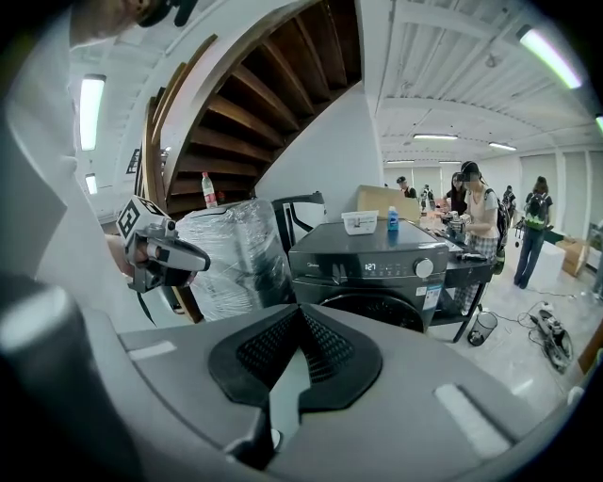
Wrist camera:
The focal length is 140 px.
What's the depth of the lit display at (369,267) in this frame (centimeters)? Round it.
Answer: Somewhere near 45 centimeters.
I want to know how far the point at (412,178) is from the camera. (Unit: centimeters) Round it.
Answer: Looks like 516 centimeters.
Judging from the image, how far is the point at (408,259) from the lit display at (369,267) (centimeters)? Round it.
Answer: roughly 13 centimeters
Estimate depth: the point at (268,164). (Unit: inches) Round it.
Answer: About 73 inches from the camera.
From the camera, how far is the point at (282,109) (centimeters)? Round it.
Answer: 113 centimeters.
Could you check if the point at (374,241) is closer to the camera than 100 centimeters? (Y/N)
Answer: Y
